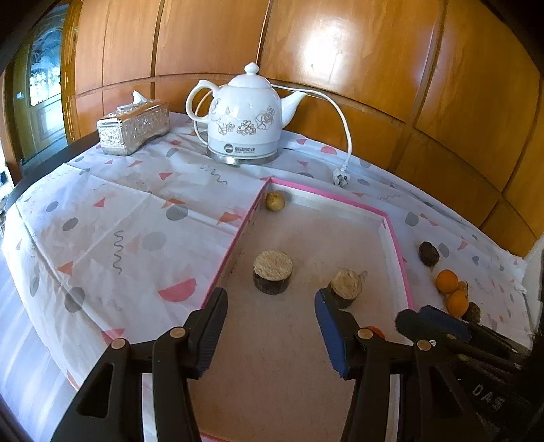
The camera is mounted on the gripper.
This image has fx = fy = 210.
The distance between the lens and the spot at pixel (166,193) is 0.276 m.
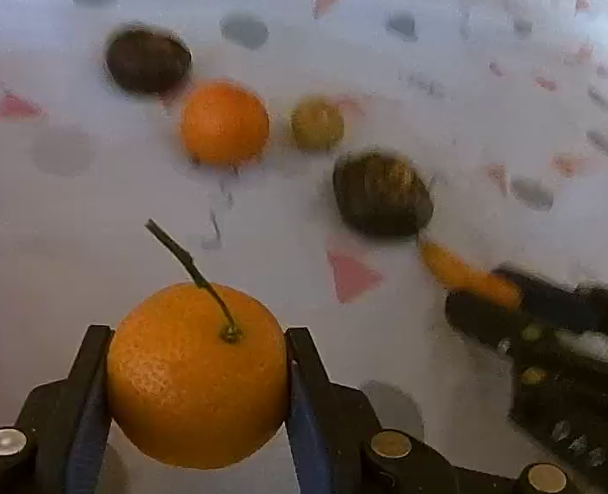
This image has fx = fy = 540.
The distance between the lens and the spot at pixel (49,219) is 0.182 m.
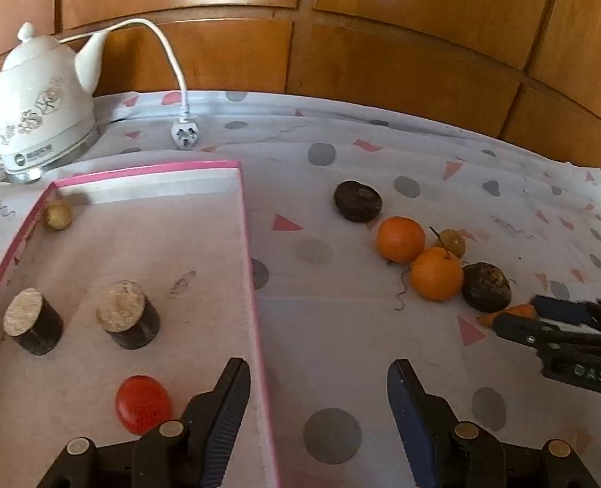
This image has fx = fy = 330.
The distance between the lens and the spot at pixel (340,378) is 0.173 m.
